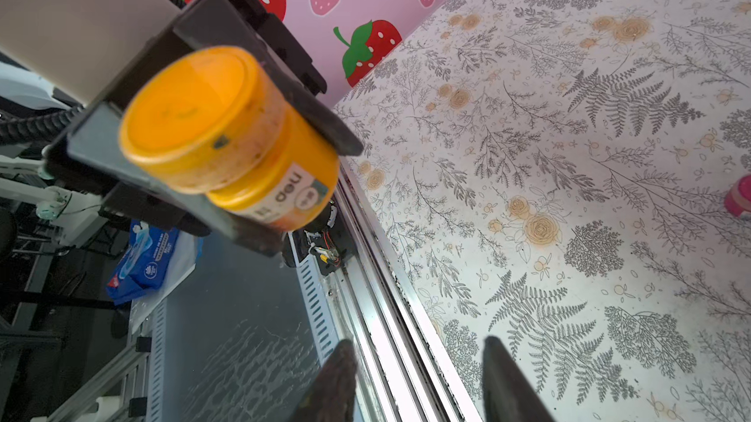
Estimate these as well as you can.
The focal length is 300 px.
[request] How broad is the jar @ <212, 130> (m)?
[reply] I'd say 0.028 metres.
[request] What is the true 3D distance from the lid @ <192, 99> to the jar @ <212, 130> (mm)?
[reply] My estimate is 13 millimetres.
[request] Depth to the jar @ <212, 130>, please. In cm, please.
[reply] 5.9 centimetres from the camera.
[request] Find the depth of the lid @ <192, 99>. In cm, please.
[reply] 6.5 centimetres or so.
